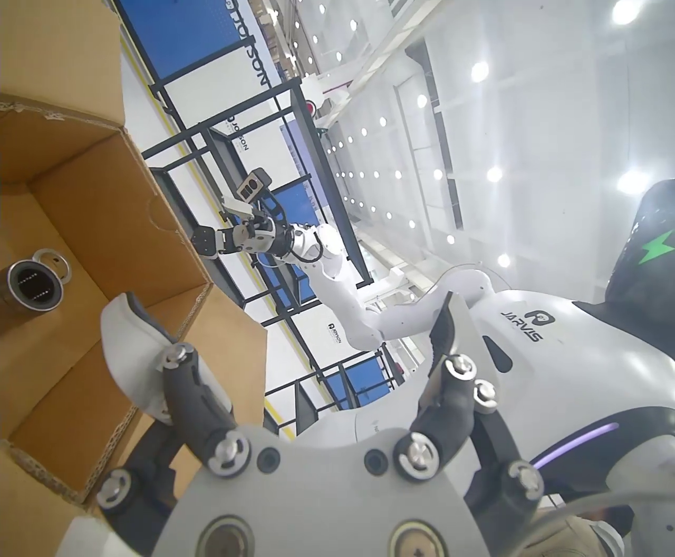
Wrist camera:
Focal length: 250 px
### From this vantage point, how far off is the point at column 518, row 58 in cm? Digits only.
332

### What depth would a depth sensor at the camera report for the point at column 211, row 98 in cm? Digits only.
240

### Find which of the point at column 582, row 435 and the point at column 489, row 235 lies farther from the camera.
point at column 489, row 235

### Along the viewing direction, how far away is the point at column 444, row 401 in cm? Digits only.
7

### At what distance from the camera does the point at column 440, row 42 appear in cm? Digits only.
414

